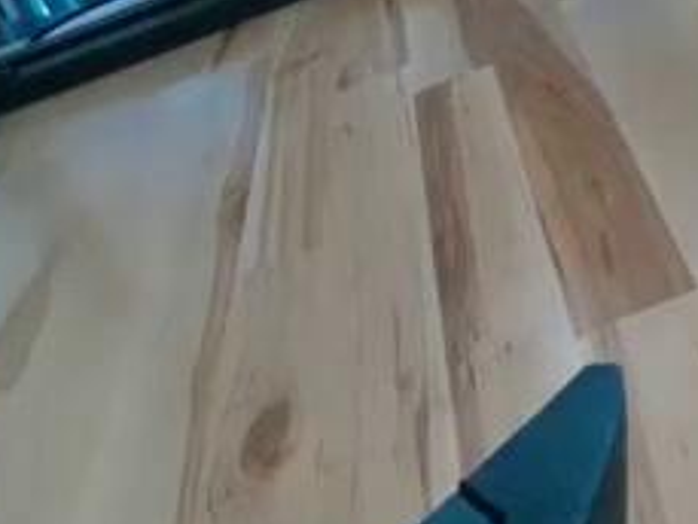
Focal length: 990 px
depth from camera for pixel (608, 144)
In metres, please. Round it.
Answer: 0.40m.
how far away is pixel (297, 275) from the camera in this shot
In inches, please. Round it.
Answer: 17in from the camera.
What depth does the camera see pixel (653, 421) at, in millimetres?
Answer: About 273mm from the camera.
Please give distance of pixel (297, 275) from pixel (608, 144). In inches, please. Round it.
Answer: approx 5in
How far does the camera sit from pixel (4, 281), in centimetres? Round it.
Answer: Around 54cm.
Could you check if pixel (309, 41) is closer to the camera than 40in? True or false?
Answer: true
